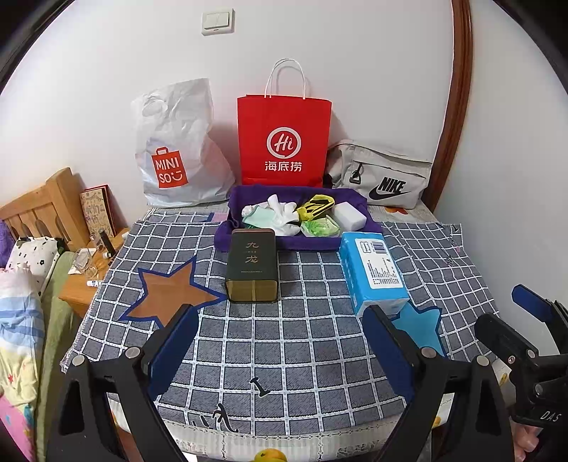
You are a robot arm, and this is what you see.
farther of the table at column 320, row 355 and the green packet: green packet
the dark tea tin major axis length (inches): 5.1
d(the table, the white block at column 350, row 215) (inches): 12.9
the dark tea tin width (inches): 3.1
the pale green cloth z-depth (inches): 18.8
